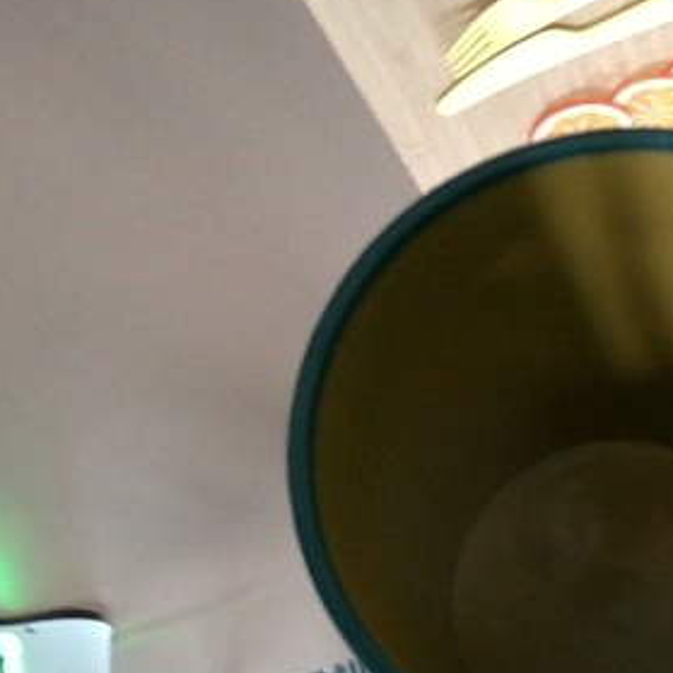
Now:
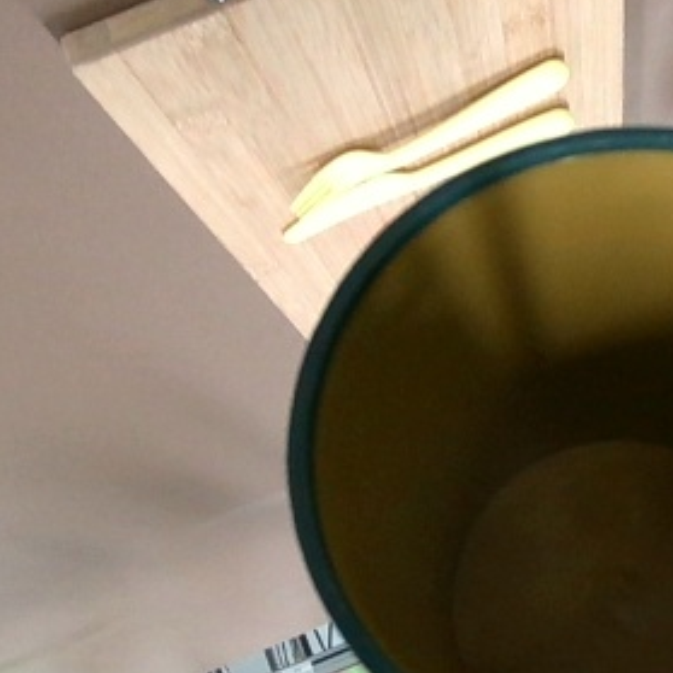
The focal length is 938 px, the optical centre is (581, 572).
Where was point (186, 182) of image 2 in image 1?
[338, 21]
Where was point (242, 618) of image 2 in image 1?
hidden
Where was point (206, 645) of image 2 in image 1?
hidden
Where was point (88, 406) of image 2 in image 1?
[235, 318]
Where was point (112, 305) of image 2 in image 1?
[260, 190]
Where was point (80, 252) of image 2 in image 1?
[229, 115]
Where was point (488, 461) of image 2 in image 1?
moved
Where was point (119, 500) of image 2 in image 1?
[265, 440]
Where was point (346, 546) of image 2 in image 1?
on the gripper
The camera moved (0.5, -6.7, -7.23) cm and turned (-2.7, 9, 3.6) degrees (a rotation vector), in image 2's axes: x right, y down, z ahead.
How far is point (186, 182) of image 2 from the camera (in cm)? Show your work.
In image 1: (338, 21)
Lens distortion: small
Corrected for the turn = (338, 21) rotated by (2.7, -9, -3.6) degrees = (123, -53)
Shift in y = -53 - 182 = -235 px
Pixels from centre = -53 - 572 = -625 px
Depth = (focal length * move down - pixels from centre * move ahead) / shift = (938 * (-6.7) - (-625) * (-7.23)) / (-235) = (-6284.6 - 4518.75) / (-235) = -10803.35 / (-235) = 46.0 cm
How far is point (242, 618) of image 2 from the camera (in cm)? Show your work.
In image 1: hidden, so can't triangulate
Depth ≈ 141.5 cm
